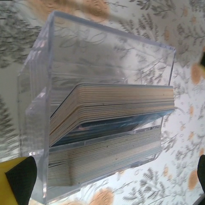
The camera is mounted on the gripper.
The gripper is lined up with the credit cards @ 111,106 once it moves 0.003 meters to the left and 0.030 meters up.
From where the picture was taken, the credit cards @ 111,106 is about 0.091 meters away.
